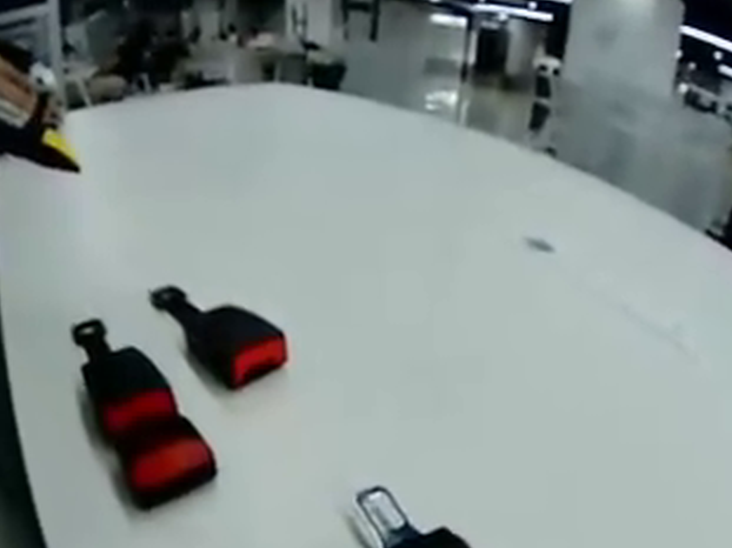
1. Depth-wise, which is further back, point (x=295, y=154) or point (x=587, y=243)?
point (x=295, y=154)
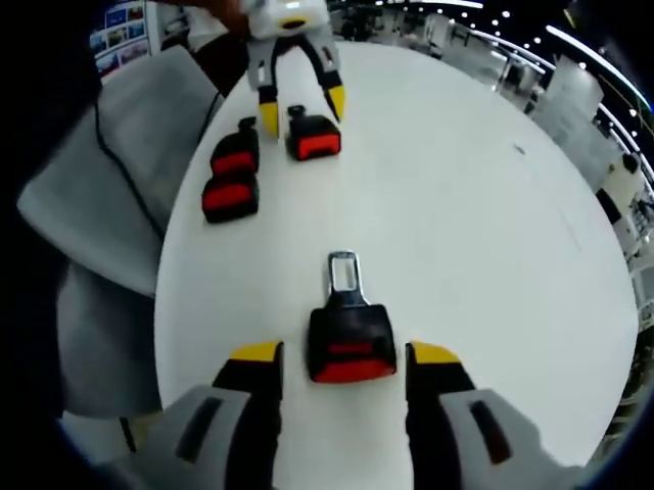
2. Depth-wise, which is further back, point (x=418, y=311) or point (x=198, y=194)?
point (x=198, y=194)
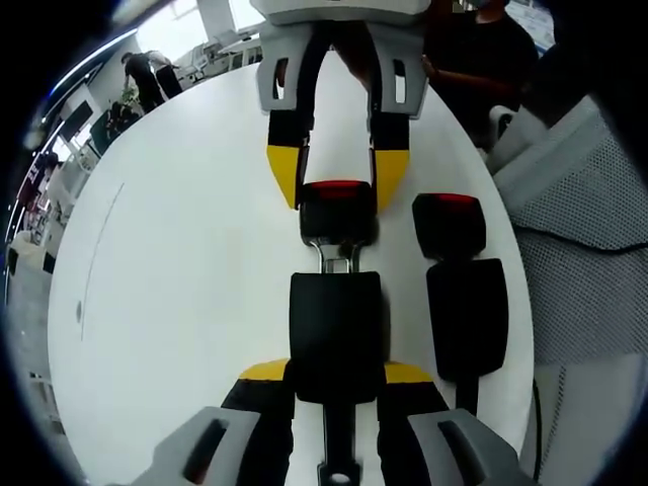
3. Depth-wise, which is further back, point (x=514, y=258) or point (x=358, y=88)?
point (x=358, y=88)
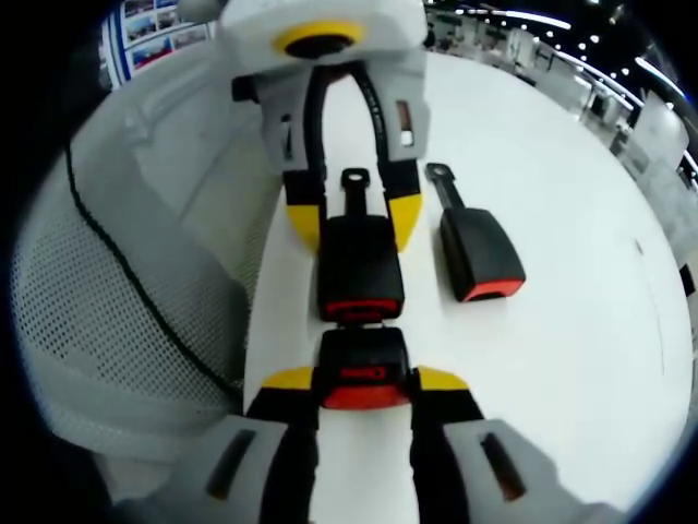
4. Depth-wise, which is further back, point (x=446, y=254) or point (x=512, y=289)?
point (x=446, y=254)
